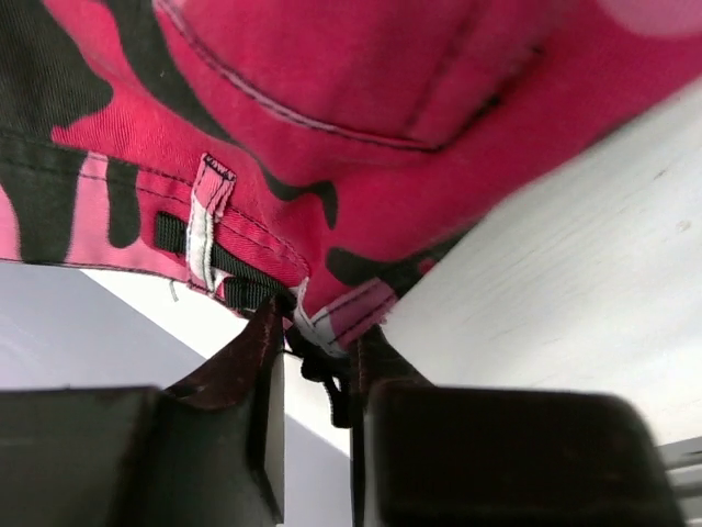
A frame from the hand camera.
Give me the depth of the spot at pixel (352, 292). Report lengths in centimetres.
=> 11.4cm
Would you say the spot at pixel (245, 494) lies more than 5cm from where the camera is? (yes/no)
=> yes
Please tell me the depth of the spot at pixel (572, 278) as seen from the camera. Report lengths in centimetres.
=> 12.7cm
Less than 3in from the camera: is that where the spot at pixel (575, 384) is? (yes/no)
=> no
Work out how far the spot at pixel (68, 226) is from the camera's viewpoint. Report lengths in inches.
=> 5.4in
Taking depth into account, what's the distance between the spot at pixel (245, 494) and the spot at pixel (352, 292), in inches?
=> 2.2in
